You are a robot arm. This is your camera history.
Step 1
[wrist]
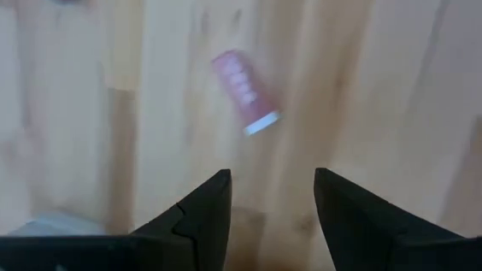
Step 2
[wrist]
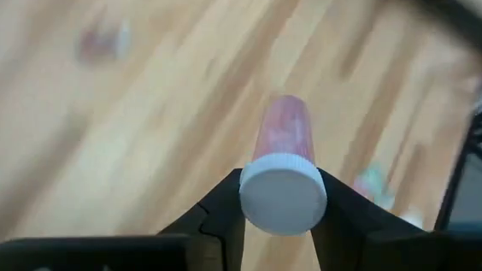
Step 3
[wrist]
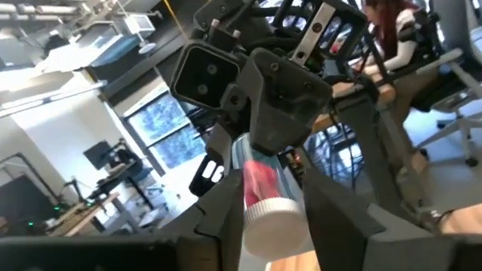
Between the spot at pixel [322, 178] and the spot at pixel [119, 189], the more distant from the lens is the spot at pixel [119, 189].
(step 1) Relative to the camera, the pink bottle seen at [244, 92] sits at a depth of 22.4 centimetres.
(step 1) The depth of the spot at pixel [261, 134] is 22.9 centimetres.
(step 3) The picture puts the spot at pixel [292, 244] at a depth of 10.2 centimetres.
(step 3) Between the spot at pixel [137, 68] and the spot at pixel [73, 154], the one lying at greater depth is the spot at pixel [137, 68].
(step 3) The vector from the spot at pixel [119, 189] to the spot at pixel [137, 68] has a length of 210.7 centimetres.
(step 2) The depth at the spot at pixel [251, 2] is 42.9 centimetres.
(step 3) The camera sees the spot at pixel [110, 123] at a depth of 488.5 centimetres.
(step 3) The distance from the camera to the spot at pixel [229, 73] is 21.8 centimetres.
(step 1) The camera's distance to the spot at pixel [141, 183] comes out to 26.9 centimetres.
